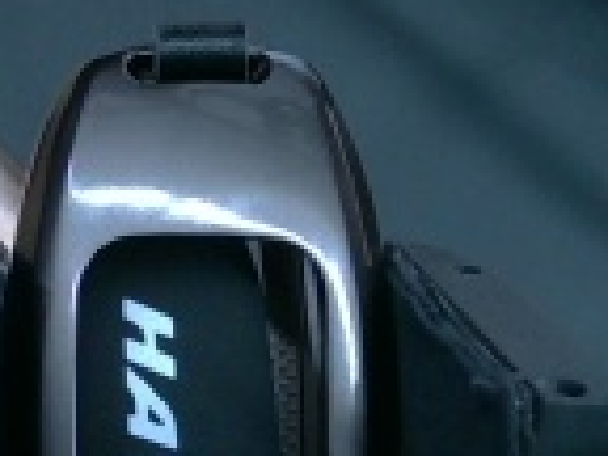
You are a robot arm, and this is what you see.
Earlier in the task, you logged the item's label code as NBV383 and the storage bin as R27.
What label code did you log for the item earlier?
The label code I logged was NBV383.

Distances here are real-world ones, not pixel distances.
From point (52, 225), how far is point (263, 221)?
2.1 centimetres

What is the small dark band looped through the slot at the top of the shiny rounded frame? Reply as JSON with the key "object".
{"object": "strap"}

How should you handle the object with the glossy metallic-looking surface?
Grip gently to avoid scratches.

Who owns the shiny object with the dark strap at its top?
Can't tell from the photo.

